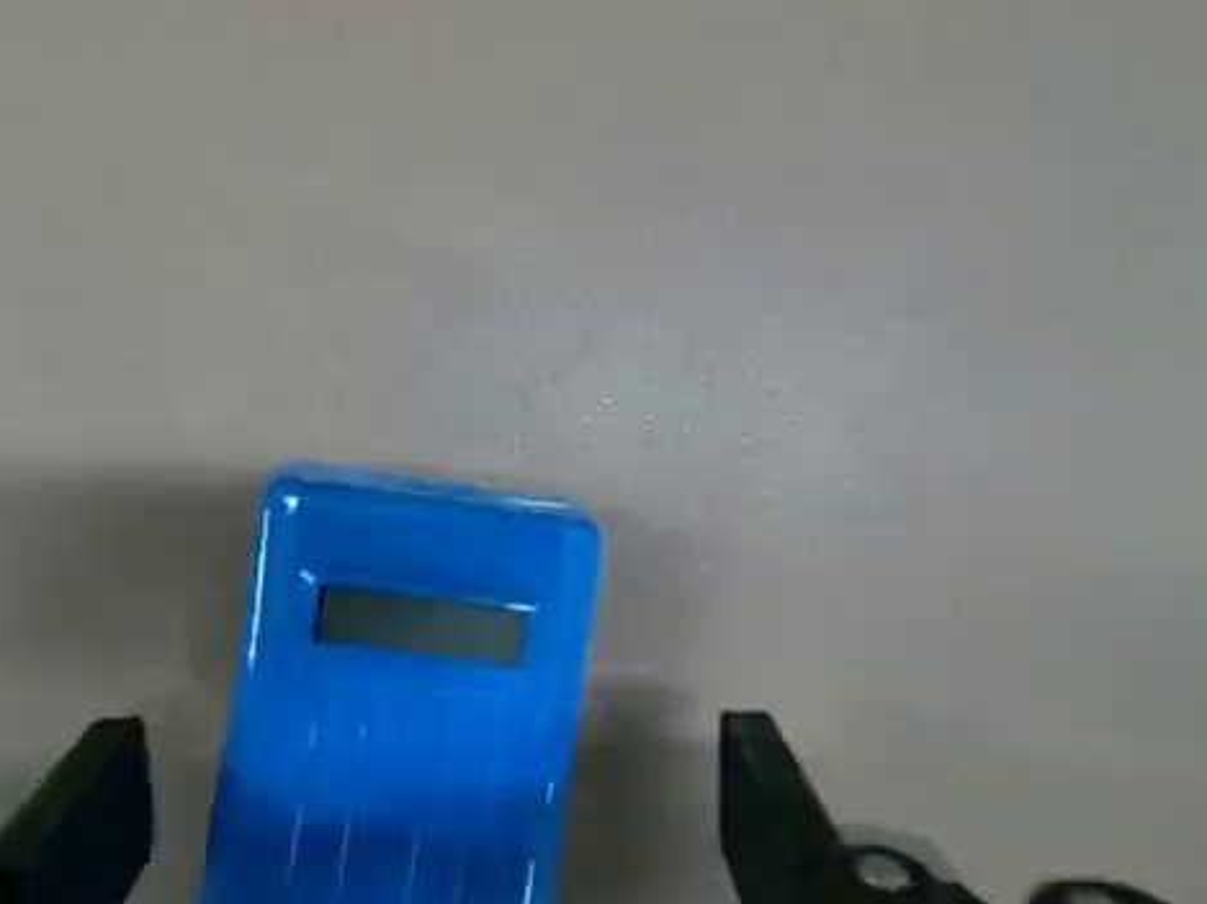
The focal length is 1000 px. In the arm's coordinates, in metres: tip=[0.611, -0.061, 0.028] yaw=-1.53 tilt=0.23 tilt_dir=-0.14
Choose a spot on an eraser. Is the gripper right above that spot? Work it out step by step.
Eraser: pixel (402, 719)
Spot straight below the gripper: (442, 724)
Error right in the image ≈ -0.006 m
Error up in the image ≈ 0.003 m
Image right, in the arm's axes = (cos(yaw), sin(yaw)) = (cos(-1.53), sin(-1.53)) = (0.041, -0.999)
Image up, in the arm's axes = (-sin(yaw), cos(yaw)) = (0.999, 0.041)
Move = error right * image right + error up * image up = -0.006 * (0.041, -0.999) + 0.003 * (0.999, 0.041) = (0.003, 0.006) m
New position = tip + move = (0.611, -0.061) + (0.003, 0.006) = (0.614, -0.055) m
Distance to move = sqrt(0.003^2 + 0.006^2) = 0.007 m
Lined up (within 0.02 m)? 0.007 < 0.02, so yes
